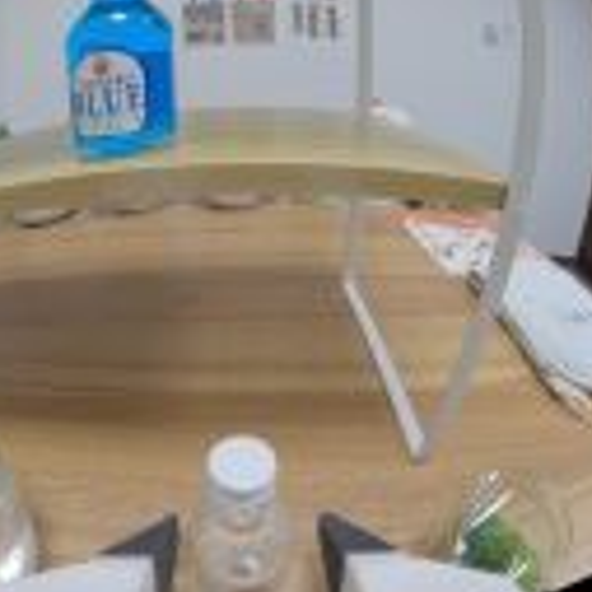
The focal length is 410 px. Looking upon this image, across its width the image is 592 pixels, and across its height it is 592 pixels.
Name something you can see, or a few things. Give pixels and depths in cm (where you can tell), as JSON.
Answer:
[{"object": "small clear bottle", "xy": [244, 519]}, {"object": "wooden table", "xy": [137, 337], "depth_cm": 29.5}, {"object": "wooden shelf", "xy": [230, 156], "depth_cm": 12.6}]

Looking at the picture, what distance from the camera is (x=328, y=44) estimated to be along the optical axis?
1640 millimetres

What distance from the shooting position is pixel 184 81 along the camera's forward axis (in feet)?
5.40

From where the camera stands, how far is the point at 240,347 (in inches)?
11.55

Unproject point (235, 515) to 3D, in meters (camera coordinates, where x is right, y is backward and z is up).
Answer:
(-0.014, -0.095, -0.057)

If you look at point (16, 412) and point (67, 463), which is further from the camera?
point (16, 412)

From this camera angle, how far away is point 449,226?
0.56m

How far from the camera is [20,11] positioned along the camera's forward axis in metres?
1.25

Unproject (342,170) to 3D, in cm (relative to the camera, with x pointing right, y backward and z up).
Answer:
(1.5, -12.4, 4.0)

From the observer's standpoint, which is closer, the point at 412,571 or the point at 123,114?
the point at 412,571

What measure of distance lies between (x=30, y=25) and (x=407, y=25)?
6.011 ft

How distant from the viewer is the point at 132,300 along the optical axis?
34.0 cm

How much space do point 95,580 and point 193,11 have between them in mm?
1993

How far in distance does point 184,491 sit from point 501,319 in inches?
12.11

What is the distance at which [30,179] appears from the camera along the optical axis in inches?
4.37

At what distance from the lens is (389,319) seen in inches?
13.41

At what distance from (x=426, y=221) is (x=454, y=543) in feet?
1.63

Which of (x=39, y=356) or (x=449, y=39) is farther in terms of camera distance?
(x=449, y=39)
